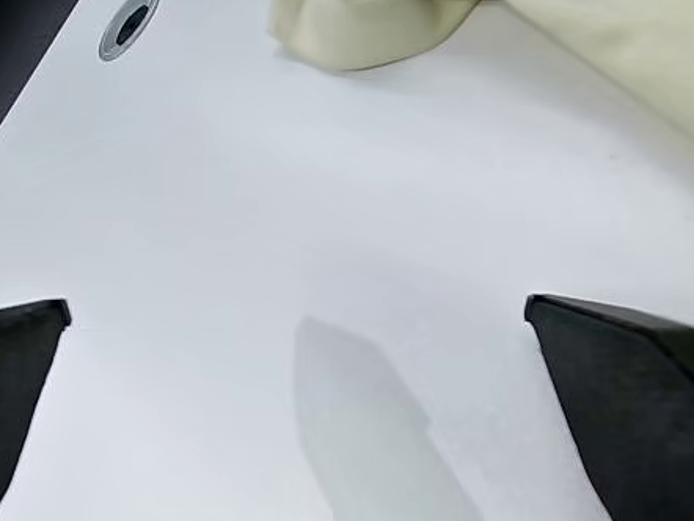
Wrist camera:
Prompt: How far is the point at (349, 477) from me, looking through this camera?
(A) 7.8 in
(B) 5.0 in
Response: B

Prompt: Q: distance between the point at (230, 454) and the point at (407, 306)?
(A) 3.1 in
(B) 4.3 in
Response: A

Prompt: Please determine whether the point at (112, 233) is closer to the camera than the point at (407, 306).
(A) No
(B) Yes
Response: A

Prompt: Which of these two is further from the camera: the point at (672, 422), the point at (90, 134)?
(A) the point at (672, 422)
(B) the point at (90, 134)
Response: B

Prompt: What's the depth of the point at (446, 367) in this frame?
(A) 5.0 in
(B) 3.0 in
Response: A

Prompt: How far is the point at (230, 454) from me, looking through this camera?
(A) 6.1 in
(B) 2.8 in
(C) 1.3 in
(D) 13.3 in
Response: A

